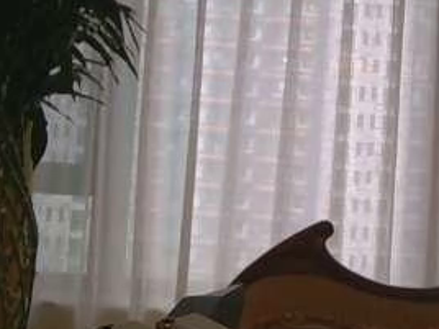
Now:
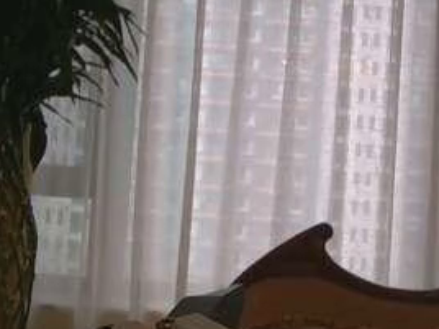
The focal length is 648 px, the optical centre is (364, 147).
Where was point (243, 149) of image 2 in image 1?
[243, 147]
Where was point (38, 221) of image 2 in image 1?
[39, 219]
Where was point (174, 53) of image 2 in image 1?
[175, 51]
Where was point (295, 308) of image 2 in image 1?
[296, 306]
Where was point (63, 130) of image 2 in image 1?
[63, 127]
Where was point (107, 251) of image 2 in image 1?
[107, 249]
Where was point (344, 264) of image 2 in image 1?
[345, 262]
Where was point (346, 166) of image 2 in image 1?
[347, 164]
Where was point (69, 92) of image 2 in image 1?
[70, 90]
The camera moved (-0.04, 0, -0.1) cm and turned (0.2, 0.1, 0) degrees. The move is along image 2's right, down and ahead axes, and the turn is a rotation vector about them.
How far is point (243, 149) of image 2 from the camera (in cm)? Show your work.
Match in image 1: (243, 147)
Lens distortion: small
With the camera's turn undone = (243, 147) rotated by (-0.2, -0.1, 0) degrees = (242, 149)
Parallax in x = 242 - 243 = -1 px, too small to triangulate
Depth ≈ 253.0 cm
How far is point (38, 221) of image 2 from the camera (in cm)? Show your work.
Match in image 1: (39, 219)
Lens distortion: small
With the camera's turn undone = (39, 219) rotated by (-0.2, -0.1, 0) degrees = (37, 221)
Parallax in x = 37 - 38 = -1 px, too small to triangulate
Depth ≈ 248.1 cm
